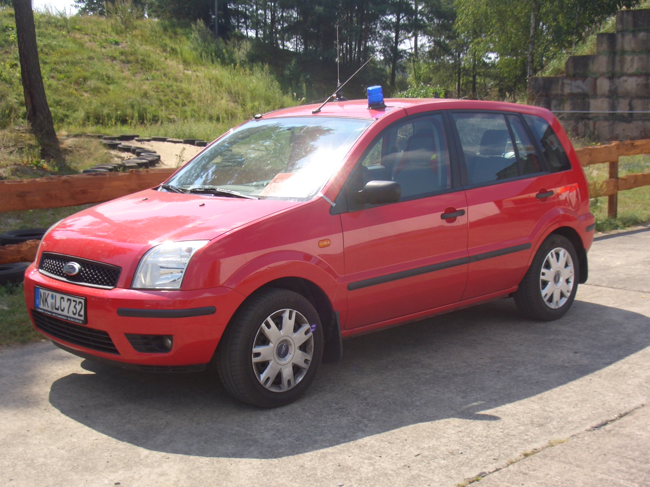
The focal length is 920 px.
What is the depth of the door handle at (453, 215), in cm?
539.5
